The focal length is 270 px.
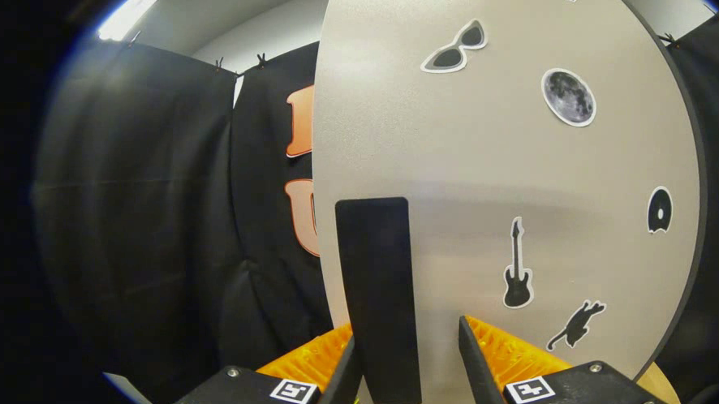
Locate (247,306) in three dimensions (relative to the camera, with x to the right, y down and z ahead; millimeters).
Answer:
(-463, 453, 909)

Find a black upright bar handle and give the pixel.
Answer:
[376, 296]

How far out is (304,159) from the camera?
853 mm

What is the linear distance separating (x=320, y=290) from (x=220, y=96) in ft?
3.33

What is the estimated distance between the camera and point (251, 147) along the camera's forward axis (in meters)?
0.97

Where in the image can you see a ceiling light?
(128, 15)

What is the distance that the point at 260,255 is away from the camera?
94.2 centimetres

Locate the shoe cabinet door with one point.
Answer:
[497, 167]

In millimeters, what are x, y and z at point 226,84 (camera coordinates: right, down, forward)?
(-649, -614, 1017)

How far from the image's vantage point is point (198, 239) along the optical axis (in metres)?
0.87

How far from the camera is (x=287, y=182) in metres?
0.89

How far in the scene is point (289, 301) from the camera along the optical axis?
0.92 metres

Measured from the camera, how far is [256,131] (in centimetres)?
96.3

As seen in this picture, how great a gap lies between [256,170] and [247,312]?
24.56 inches

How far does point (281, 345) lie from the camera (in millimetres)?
923

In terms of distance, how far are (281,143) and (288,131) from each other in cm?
5.8

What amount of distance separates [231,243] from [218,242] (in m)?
0.05
